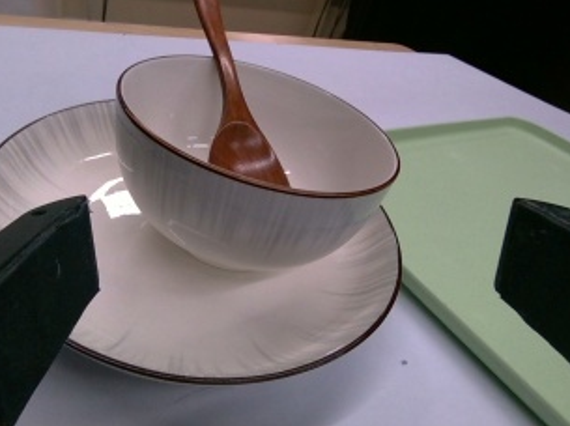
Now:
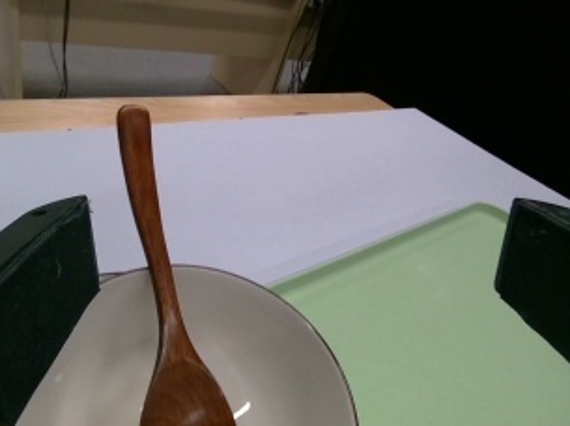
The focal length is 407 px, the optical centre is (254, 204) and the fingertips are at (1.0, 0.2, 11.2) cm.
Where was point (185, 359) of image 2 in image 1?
[245, 123]
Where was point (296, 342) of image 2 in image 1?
[346, 124]
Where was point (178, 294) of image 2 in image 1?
[239, 77]
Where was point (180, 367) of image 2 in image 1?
[240, 128]
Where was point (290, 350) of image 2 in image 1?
[340, 133]
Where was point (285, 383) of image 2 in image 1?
[334, 161]
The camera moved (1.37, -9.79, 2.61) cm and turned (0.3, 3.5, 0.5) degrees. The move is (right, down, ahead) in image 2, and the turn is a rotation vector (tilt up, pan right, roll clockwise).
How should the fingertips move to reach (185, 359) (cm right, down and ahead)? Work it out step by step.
Match in image 1: (245, 123)
Lens distortion: small
With the camera's turn undone = (245, 123) rotated by (-0.3, -3.5, -0.5) degrees = (219, 125)
Shift in y = 125 - 359 = -234 px
Pixels from centre = 125 - 204 = -79 px
Depth = (focal length * move down - pixels from centre * move ahead) / shift = (407 * (-9.79) - (-79) * 2.61) / (-234) = (-3984.53 - (-206.19)) / (-234) = -3778.34 / (-234) = 16.1 cm
Right of the camera = (x - centre x) * depth / focal length = (185 - 254) * 16.1 / 407 = -2.7 cm
Down from the camera = (y - centre y) * depth / focal length = (359 - 204) * 16.1 / 407 = 6.1 cm
Offset = (right, down, depth) - fingertips = (-2.7, 6.1, 16.1) - (1.0, 0.2, 11.2) = (-3.7, 5.9, 4.9) cm
Between the fingers? no
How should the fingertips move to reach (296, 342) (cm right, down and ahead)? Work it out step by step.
Match in image 1: (346, 124)
Lens distortion: small
With the camera's turn undone = (346, 124) rotated by (-0.3, -3.5, -0.5) degrees = (319, 126)
Shift in y = 126 - 342 = -216 px
Pixels from centre = 126 - 204 = -78 px
Depth = (focal length * move down - pixels from centre * move ahead) / shift = (407 * (-9.79) - (-78) * 2.61) / (-216) = (-3984.53 - (-203.58)) / (-216) = -3780.95 / (-216) = 17.5 cm
Right of the camera = (x - centre x) * depth / focal length = (296 - 254) * 17.5 / 407 = 1.8 cm
Down from the camera = (y - centre y) * depth / focal length = (342 - 204) * 17.5 / 407 = 5.9 cm
Offset = (right, down, depth) - fingertips = (1.8, 5.9, 17.5) - (1.0, 0.2, 11.2) = (0.8, 5.7, 6.3) cm
Between the fingers? no
